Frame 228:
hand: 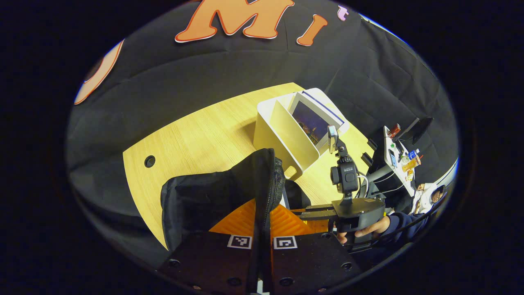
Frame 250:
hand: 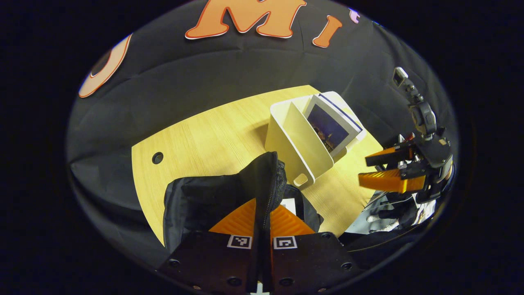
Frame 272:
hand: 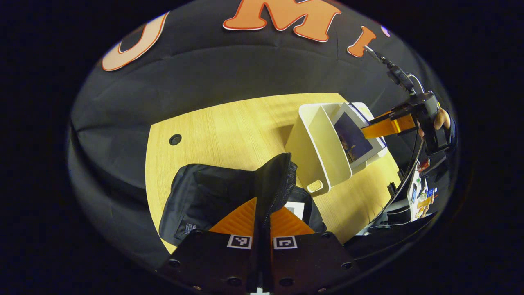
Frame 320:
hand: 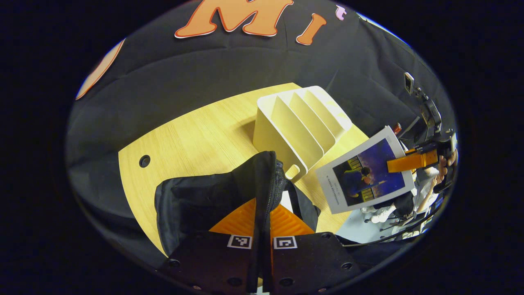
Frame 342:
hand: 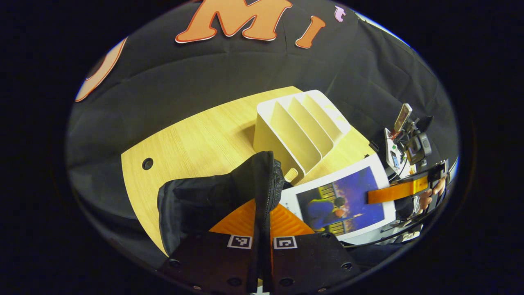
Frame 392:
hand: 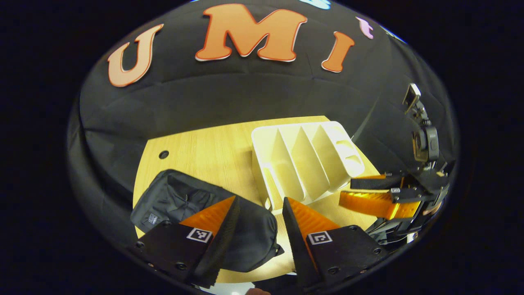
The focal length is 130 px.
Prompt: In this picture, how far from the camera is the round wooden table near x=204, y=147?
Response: about 54.9 centimetres

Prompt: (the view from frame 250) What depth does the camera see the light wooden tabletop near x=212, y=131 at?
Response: about 49.3 centimetres

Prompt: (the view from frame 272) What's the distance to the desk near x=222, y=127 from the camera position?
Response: about 48.8 centimetres

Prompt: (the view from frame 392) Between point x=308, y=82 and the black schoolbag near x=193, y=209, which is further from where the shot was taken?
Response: point x=308, y=82

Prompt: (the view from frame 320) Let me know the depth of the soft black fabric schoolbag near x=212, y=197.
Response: about 32.4 centimetres

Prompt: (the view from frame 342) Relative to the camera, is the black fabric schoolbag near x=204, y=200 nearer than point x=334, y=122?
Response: yes

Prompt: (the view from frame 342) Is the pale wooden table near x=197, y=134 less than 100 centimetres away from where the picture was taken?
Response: yes

